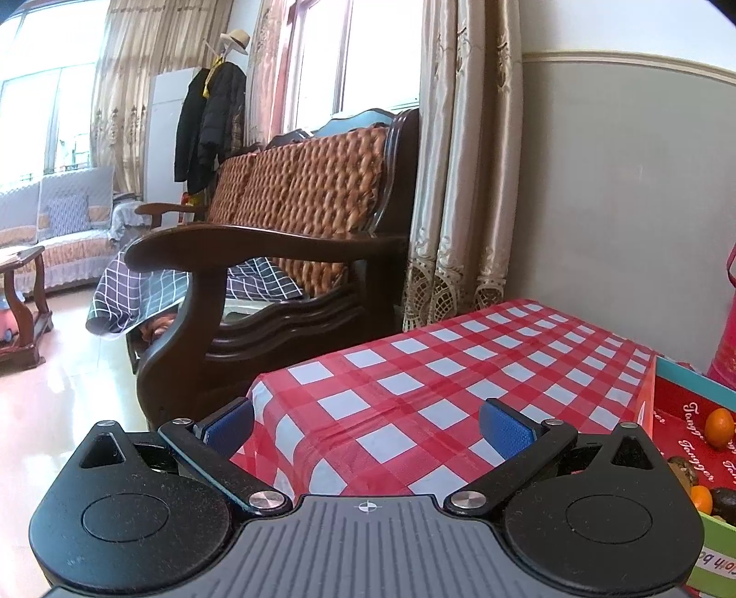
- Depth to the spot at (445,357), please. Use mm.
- 363 mm.
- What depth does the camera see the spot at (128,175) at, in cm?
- 230.4 cm.
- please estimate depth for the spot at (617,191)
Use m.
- 0.465 m.
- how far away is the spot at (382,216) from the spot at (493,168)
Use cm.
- 26.9 cm.
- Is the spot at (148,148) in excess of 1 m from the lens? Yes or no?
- Yes.
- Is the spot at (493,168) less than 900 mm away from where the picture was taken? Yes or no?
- Yes.
